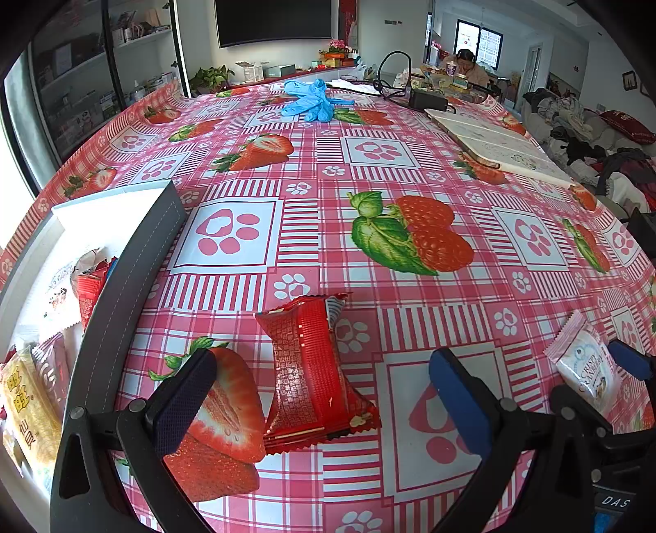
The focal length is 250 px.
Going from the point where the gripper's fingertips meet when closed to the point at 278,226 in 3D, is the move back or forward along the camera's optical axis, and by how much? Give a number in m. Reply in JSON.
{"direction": "forward", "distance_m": 0.033}

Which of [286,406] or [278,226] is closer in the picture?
[286,406]

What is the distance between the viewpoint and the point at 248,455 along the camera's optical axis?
8.5 cm

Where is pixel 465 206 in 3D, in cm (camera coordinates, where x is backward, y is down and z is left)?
(-18.2, -6.3, -12.2)

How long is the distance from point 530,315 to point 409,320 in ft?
0.30

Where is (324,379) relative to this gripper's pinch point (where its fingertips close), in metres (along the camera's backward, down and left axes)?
(0.048, 0.000, -0.001)

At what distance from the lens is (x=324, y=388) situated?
3.19 inches

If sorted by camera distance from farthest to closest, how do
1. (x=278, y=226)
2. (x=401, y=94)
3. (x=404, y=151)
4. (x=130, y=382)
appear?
1. (x=401, y=94)
2. (x=404, y=151)
3. (x=278, y=226)
4. (x=130, y=382)

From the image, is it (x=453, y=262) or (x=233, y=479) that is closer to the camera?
(x=233, y=479)

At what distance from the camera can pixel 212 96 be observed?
16.64 inches

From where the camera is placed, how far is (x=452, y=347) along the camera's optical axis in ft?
0.38

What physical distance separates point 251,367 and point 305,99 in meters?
0.36

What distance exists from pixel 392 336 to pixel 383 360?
14mm

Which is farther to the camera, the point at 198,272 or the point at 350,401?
the point at 198,272

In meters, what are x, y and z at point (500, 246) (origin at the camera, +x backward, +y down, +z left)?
(-0.155, -0.025, -0.135)

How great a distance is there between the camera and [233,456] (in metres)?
0.09

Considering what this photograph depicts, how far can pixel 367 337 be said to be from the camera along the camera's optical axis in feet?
0.39

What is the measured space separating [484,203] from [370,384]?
189 millimetres

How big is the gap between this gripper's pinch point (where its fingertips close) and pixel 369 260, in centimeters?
5.6

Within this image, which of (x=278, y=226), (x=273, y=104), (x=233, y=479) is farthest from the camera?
(x=273, y=104)

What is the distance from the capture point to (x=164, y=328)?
119 mm

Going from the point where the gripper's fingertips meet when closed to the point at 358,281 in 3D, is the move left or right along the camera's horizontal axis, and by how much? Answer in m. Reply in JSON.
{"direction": "right", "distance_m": 0.020}

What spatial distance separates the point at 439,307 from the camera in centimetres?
12.8

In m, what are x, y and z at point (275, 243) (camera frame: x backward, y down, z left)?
(-0.154, -0.023, 0.029)

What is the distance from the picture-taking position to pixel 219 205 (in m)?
0.18

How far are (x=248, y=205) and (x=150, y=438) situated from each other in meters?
0.16

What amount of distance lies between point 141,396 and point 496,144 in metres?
0.47
